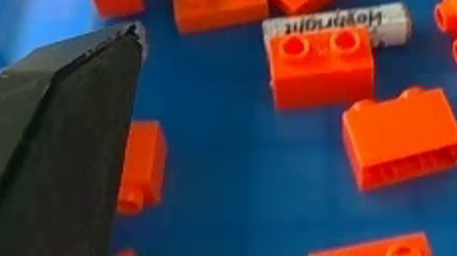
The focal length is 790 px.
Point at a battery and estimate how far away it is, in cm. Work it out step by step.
Location: (386, 20)
Edge pixels: (263, 23), (410, 23)
Size in pixels = 410 - 263 = 147 px
True size: about 4.5 cm
Depth = focal length * true size / size in pixels = 790 * 4.5 / 147 = 24.2 cm
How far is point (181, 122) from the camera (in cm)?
23.5
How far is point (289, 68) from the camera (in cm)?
22.9
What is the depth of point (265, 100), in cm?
24.0
